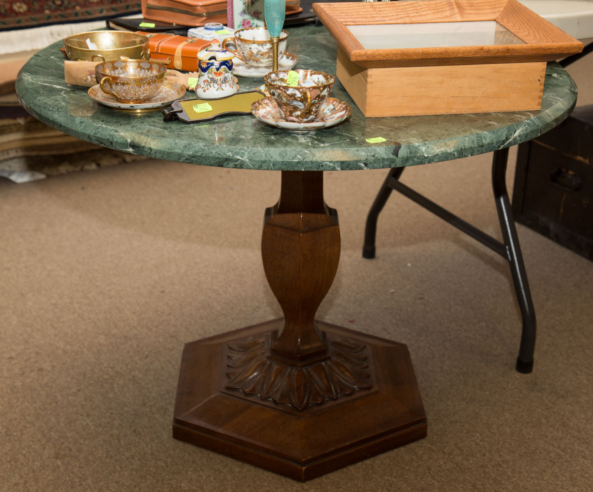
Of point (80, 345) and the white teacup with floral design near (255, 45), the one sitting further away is point (80, 345).
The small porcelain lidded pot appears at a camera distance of 1.60 m.
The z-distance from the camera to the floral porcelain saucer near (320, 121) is 1.49 m.
